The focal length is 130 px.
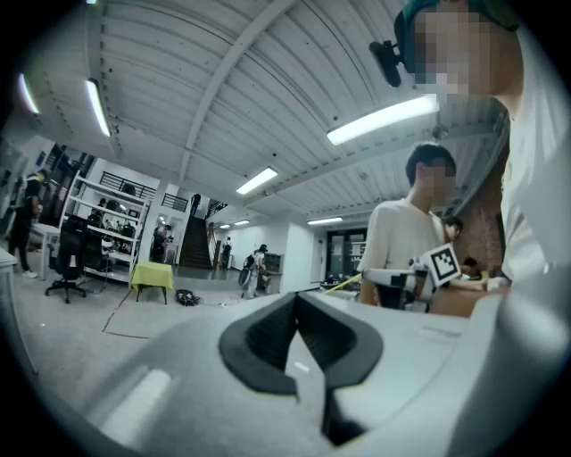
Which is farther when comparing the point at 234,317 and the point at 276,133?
the point at 276,133

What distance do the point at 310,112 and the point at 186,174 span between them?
3.514 m

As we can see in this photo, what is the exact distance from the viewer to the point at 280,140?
215.2 centimetres

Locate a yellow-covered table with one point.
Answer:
[152,276]

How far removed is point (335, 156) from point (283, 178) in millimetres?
1358

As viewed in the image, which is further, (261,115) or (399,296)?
(261,115)

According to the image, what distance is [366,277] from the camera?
0.209 m

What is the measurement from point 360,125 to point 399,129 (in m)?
1.027

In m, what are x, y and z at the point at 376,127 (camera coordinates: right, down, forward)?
(1.066, -1.242, 1.265)

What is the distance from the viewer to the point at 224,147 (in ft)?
7.594

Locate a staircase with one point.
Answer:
(195, 244)

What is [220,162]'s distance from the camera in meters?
2.698

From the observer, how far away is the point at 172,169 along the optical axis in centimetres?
281.4

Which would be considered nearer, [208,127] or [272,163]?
[208,127]

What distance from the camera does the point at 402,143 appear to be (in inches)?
65.93

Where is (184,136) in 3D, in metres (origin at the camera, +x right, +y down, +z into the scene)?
(-2.055, -1.781, 1.919)

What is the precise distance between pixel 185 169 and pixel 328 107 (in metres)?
3.481

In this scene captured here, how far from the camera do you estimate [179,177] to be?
310.8cm

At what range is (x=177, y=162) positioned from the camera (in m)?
2.579
